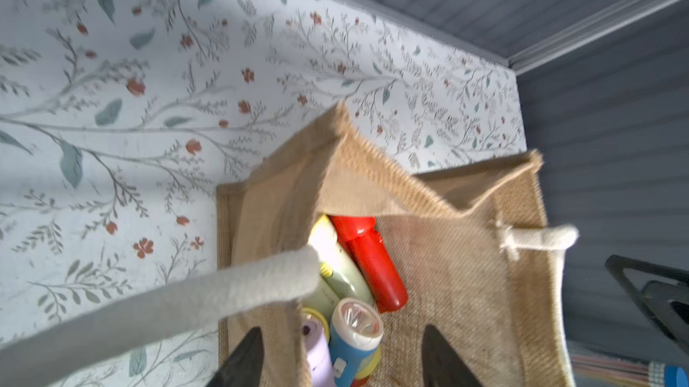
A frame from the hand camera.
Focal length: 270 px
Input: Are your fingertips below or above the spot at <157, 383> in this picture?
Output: above
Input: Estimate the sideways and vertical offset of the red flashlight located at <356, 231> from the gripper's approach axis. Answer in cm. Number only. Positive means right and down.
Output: +2, +7
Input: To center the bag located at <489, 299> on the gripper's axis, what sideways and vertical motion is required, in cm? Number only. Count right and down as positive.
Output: +13, +10
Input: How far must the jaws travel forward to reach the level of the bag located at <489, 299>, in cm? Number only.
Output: 10
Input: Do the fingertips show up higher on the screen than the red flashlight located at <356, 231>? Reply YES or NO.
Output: NO
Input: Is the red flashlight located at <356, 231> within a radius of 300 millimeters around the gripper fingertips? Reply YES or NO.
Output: YES
